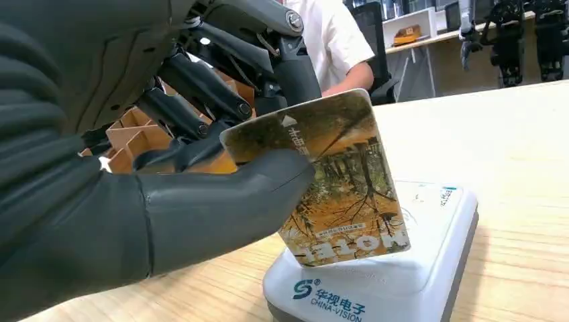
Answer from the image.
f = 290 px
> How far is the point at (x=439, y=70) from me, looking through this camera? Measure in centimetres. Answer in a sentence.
From the look of it, the point at (x=439, y=70) is 277.1cm from the camera.
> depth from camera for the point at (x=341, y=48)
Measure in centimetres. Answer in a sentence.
The camera sees the point at (x=341, y=48) at a depth of 85.4cm.
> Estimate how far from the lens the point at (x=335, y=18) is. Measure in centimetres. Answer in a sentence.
The point at (x=335, y=18) has a depth from the camera of 84.8cm.
